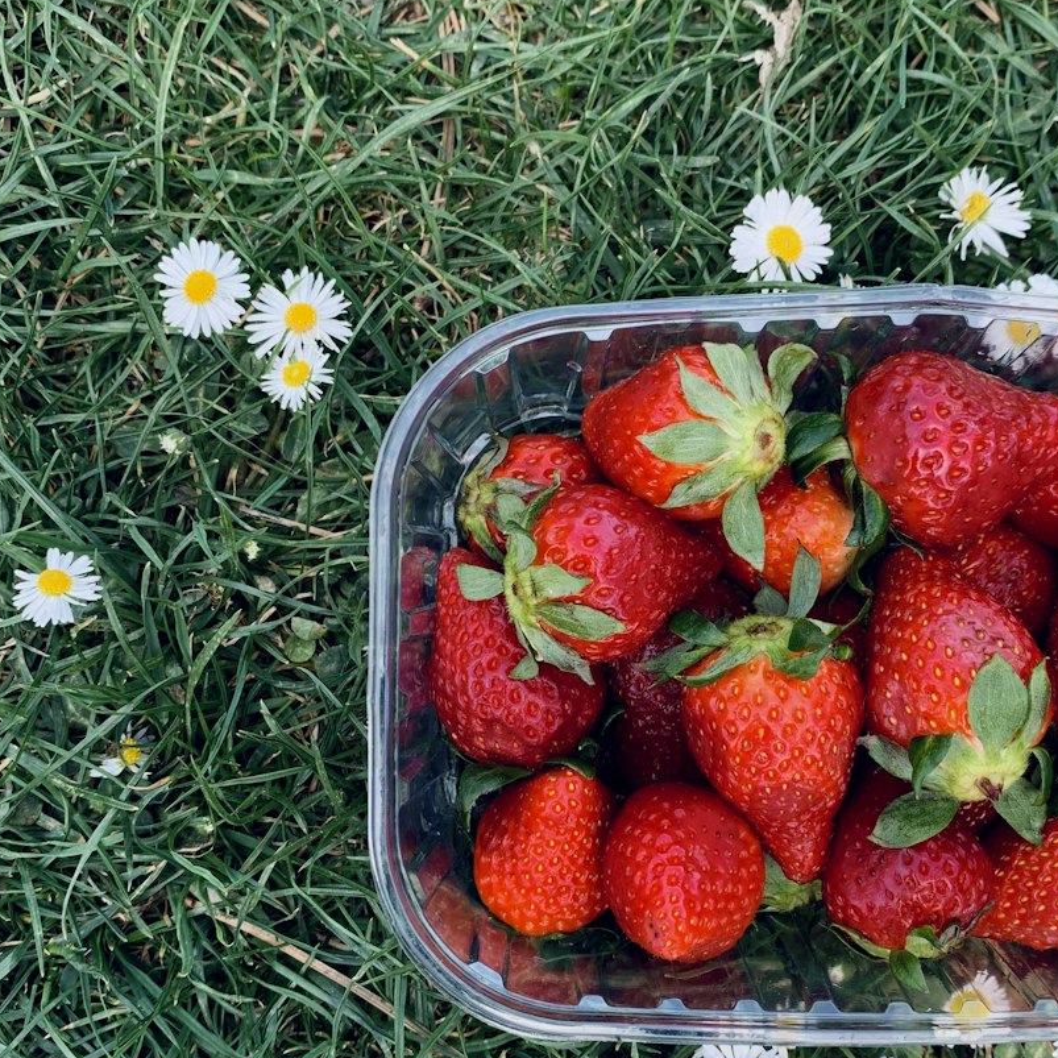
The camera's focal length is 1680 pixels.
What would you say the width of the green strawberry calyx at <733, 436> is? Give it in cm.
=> About 3.1 centimeters.
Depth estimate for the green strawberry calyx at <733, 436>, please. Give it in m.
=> About 0.263 meters.
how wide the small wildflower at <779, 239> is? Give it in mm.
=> About 20 millimeters.
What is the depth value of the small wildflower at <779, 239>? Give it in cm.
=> About 32.7 centimeters.
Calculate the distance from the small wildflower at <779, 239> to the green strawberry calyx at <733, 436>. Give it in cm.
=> About 8.1 centimeters.
